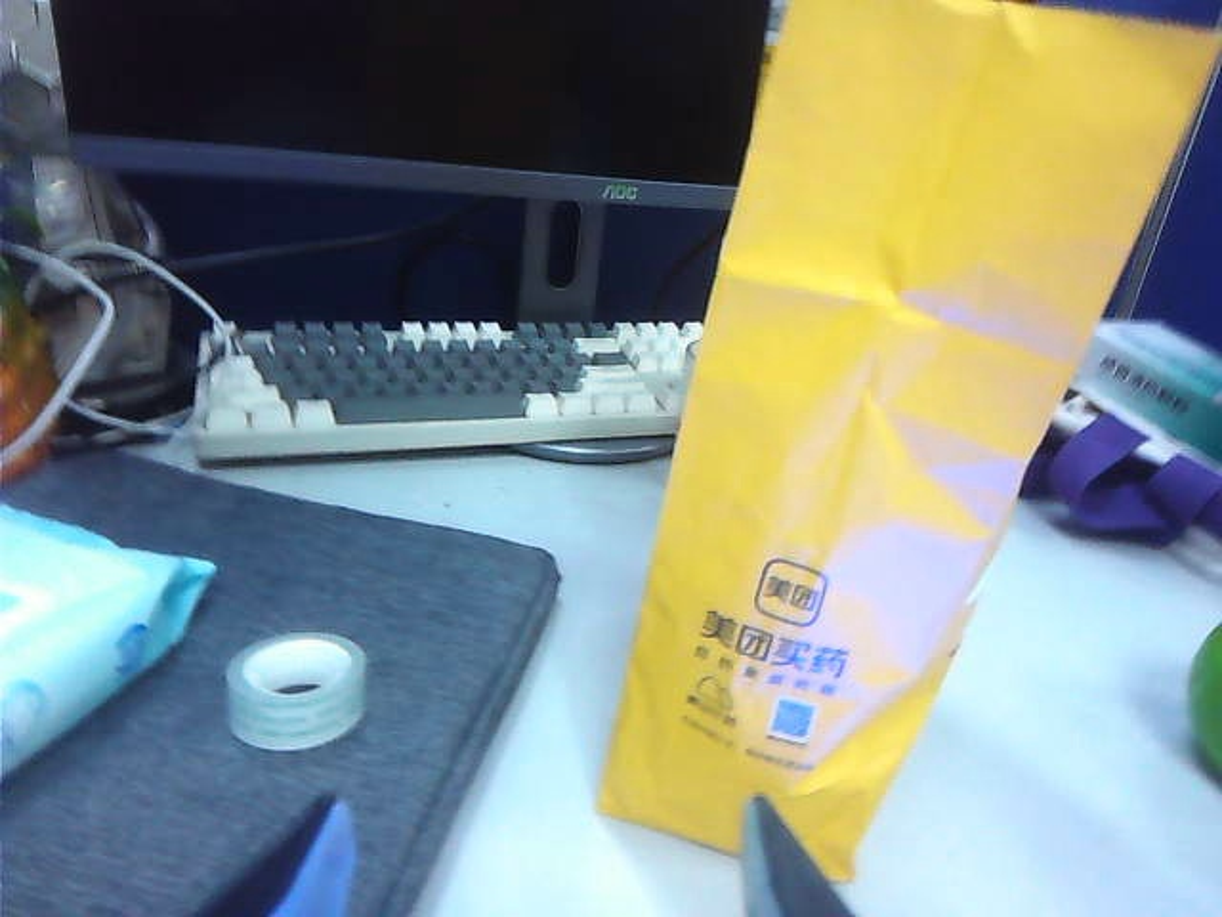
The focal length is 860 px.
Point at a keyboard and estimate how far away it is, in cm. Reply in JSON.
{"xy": [440, 379], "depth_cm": 58.2}
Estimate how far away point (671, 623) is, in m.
0.29
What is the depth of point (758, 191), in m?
0.23
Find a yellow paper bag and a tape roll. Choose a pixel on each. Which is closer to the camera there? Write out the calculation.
Yellow paper bag: pixel (898, 421), depth ≈ 23.6 cm
Tape roll: pixel (296, 690), depth ≈ 31.6 cm
Comparison: 23.6 < 31.6
Answer: yellow paper bag
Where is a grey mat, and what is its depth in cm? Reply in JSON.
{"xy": [287, 765], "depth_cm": 29.6}
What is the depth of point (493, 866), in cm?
29.5
